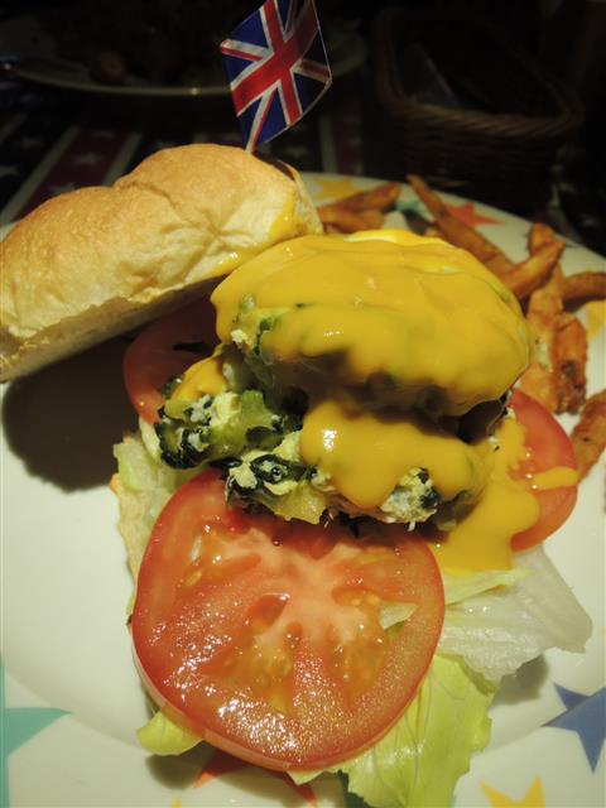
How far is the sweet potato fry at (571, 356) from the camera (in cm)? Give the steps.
Edges: (568, 312), (568, 412)
Physical size ≈ 3.7 cm
Apparent size = 412 - 312 = 100 px
Focal length ≈ 560 px
Distance = focal length · physical size / apparent size = 560 · 3.7 / 100 = 20.7 cm
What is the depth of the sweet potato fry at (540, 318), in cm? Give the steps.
Edges: (547, 226), (539, 401)
Physical size ≈ 7.0 cm
Apparent size = √((547 - 539)² + (401 - 226)²) = 175 px
Distance = focal length · physical size / apparent size = 560 · 7.0 / 175 = 22.4 cm
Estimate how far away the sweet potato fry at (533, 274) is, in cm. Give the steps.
Edges: (509, 289), (564, 243)
Physical size ≈ 2.9 cm
Apparent size = √((564 - 509)² + (289 - 243)²) = 72 px
Distance = focal length · physical size / apparent size = 560 · 2.9 / 72 = 22.6 cm
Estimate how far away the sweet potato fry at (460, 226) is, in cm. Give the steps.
Edges: (407, 178), (511, 270)
Physical size ≈ 6.5 cm
Apparent size = √((511 - 407)² + (270 - 178)²) = 139 px
Distance = focal length · physical size / apparent size = 560 · 6.5 / 139 = 26.2 cm
